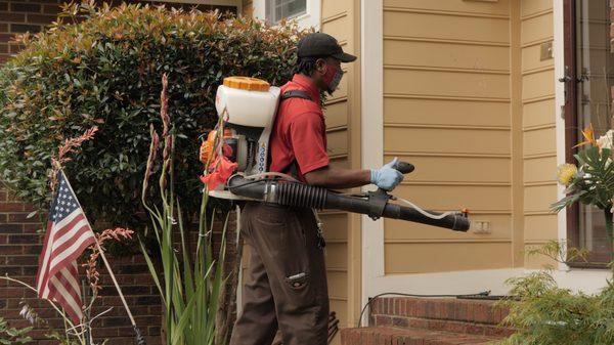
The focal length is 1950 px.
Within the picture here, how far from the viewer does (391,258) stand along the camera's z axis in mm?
13298

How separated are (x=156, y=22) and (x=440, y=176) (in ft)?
7.69

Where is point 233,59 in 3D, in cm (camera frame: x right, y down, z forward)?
(-49, -76, 1308)

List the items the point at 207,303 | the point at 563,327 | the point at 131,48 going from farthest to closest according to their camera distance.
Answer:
the point at 131,48 → the point at 207,303 → the point at 563,327

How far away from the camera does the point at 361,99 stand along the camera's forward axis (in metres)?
13.3

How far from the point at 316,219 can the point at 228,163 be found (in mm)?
738

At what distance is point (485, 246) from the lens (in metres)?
13.8

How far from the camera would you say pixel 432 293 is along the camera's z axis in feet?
43.9

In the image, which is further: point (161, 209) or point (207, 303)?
point (161, 209)

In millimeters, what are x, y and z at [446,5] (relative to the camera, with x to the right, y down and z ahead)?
(989, -1181, 13785)

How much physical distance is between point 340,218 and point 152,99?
1644 millimetres

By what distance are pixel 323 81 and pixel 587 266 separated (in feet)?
8.97

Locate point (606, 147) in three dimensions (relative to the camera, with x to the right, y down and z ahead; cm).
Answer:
(129, -11, 838)

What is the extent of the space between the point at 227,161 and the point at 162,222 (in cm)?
200

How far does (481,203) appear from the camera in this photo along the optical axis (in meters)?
13.8

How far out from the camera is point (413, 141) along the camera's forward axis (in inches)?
534

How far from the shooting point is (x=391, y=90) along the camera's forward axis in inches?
530

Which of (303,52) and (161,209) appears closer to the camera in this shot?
(303,52)

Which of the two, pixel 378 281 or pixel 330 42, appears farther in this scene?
pixel 378 281

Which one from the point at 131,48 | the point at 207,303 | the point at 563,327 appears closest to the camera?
the point at 563,327

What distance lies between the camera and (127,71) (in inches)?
501

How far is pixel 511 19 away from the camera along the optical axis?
14.1 m

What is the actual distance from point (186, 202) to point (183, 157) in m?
0.59
